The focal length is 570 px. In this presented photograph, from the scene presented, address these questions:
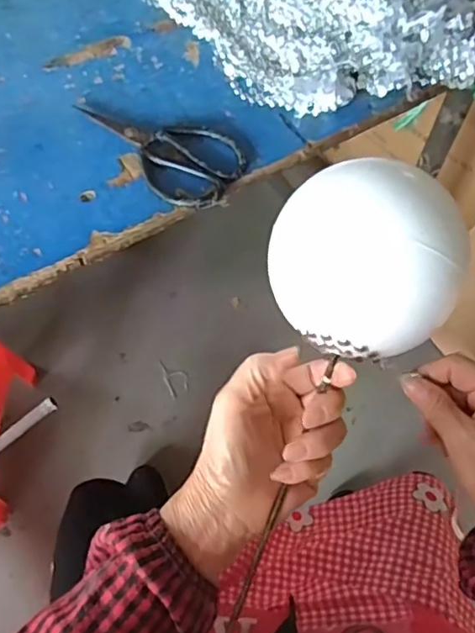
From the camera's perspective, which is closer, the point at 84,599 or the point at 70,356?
the point at 84,599

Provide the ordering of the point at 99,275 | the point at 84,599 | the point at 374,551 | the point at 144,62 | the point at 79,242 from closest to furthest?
1. the point at 84,599
2. the point at 79,242
3. the point at 374,551
4. the point at 144,62
5. the point at 99,275

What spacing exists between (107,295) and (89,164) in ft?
2.197

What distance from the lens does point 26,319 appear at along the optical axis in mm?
1247

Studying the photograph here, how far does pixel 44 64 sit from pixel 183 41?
0.154 m

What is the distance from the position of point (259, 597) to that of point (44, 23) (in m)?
0.679

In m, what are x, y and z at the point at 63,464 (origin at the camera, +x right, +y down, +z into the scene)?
(-0.351, 0.301, 1.159)

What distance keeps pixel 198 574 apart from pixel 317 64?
1.709ft

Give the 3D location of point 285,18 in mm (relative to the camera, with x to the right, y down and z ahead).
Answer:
(54, -331, 656)

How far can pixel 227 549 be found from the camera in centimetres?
31.5

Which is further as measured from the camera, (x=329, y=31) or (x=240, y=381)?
(x=329, y=31)

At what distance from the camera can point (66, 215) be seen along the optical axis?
54.3 centimetres

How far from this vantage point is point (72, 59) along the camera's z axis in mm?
649

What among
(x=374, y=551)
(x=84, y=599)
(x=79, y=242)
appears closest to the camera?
(x=84, y=599)

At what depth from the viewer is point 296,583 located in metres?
0.588

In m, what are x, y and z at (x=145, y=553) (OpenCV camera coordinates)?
(-0.048, 0.125, 0.298)

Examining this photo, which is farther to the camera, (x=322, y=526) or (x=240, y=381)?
(x=322, y=526)

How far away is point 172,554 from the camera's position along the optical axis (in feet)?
0.985

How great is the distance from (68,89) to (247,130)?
7.69 inches

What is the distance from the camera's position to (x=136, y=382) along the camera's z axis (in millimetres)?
1214

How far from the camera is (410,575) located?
1.824 ft

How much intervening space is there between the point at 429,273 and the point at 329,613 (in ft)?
1.303

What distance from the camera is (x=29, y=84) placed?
0.625 metres
